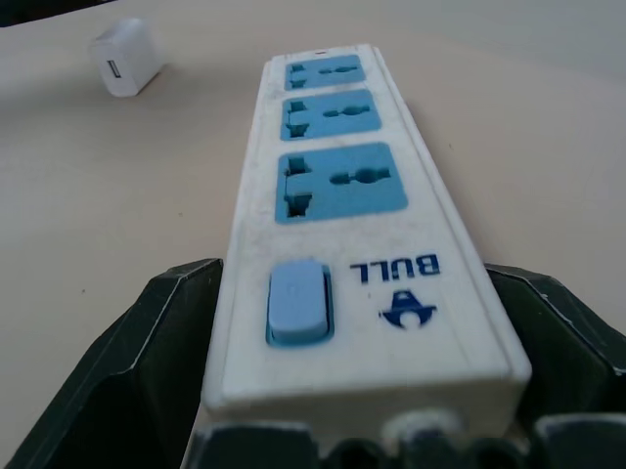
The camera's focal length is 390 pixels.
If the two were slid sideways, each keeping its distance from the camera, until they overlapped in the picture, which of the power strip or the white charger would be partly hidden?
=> the white charger
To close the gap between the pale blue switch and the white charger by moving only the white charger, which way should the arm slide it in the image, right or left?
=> right
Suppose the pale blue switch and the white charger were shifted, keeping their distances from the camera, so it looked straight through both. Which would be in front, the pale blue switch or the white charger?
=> the pale blue switch
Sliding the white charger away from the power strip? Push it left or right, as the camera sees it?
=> left
